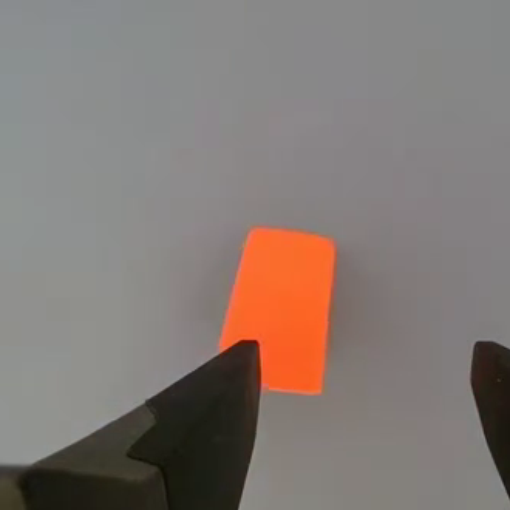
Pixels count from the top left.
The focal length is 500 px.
Teleop here, how wide is the orange-red wedge block at [282, 288] so I can set the jaws, in centimeters? Tell me briefly.
Close to 2.9 centimetres.
At what distance from the camera does the orange-red wedge block at [282, 288] appear, in centimeters? Tell me briefly.
14.9 centimetres.
